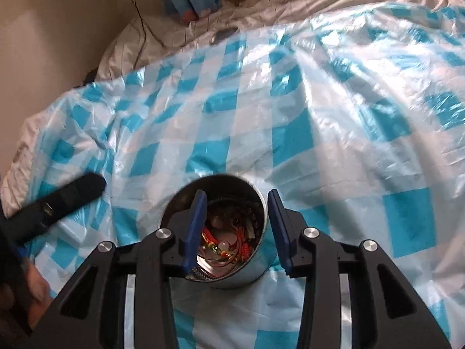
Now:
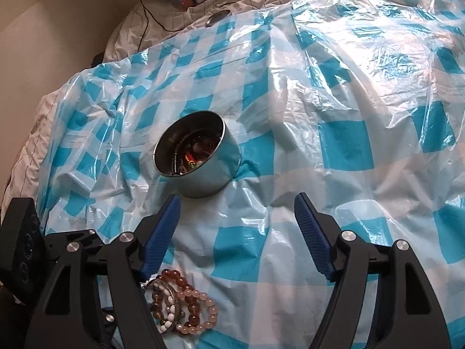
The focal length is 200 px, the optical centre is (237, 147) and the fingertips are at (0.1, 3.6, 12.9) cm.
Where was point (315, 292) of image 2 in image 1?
out of view
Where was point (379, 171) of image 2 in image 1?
[440, 249]
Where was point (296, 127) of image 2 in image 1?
[360, 205]
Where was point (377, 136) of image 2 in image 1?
[443, 209]
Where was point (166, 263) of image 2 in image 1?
out of view
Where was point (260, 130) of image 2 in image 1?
[307, 201]
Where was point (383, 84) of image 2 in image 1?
[442, 136]
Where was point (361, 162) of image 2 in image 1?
[424, 240]
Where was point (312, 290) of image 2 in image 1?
out of view
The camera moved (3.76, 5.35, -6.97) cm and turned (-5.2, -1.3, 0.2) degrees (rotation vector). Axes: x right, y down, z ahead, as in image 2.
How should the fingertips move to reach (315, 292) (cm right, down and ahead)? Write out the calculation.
Match in image 1: out of view, so can't triangulate
Estimated depth ≈ 10.9 cm
Right of the camera ≈ 5.7 cm
Down from the camera ≈ 10.6 cm
From the fingertips = (right, down, depth) − fingertips = (5.7, 10.6, 10.9) − (0.1, 3.6, 12.9) = (5.6, 7.0, -2.0) cm
If I closed now, would that point be between the fingertips? no
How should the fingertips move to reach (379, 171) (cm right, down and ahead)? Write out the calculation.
Match in image 1: (440, 249)
Lens distortion: too large to triangulate
Estimated depth ≈ 15.2 cm
Right of the camera ≈ 13.4 cm
Down from the camera ≈ 2.3 cm
From the fingertips = (right, down, depth) − fingertips = (13.4, 2.3, 15.2) − (0.1, 3.6, 12.9) = (13.3, -1.3, 2.3) cm
If I closed now, would that point be between the fingertips? no
